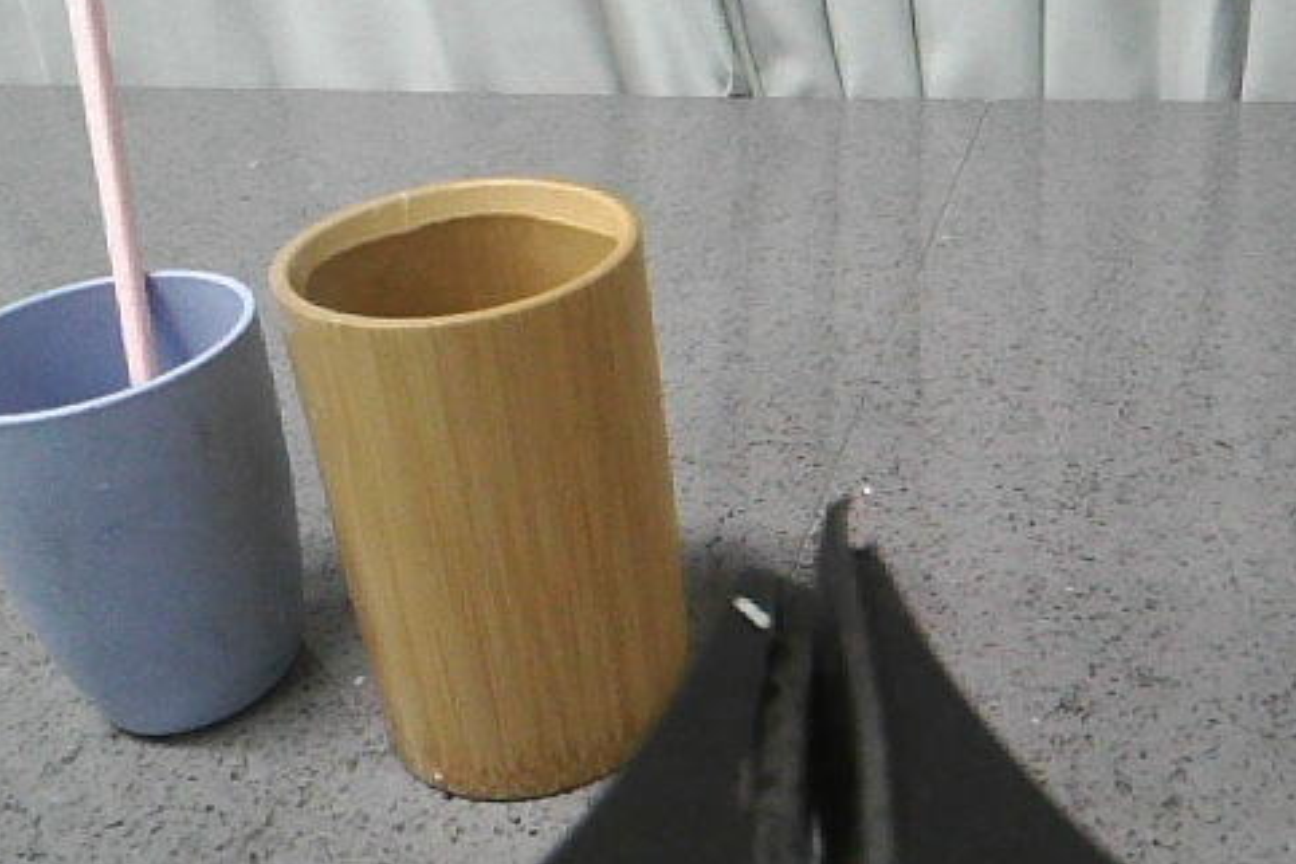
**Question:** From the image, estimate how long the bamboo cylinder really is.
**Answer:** 15.1 centimeters or so.

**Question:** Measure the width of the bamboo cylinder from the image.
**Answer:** Around 7.8 centimeters across.

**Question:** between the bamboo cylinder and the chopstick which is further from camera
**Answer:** I think the chopstick.

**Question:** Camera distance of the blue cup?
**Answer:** I'd estimate 30.6 centimeters.

